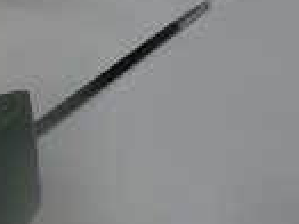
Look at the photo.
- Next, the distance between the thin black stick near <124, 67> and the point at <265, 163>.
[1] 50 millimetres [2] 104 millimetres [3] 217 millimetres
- [2] 104 millimetres
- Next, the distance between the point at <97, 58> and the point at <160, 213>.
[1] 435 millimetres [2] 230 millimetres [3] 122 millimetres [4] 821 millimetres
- [3] 122 millimetres
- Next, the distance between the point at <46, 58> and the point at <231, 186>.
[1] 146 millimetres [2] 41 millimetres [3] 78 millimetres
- [1] 146 millimetres
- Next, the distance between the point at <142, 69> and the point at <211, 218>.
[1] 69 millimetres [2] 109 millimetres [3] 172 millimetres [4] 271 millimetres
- [2] 109 millimetres
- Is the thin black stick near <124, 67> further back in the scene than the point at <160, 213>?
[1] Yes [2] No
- [1] Yes
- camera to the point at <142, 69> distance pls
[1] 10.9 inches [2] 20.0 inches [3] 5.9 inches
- [1] 10.9 inches
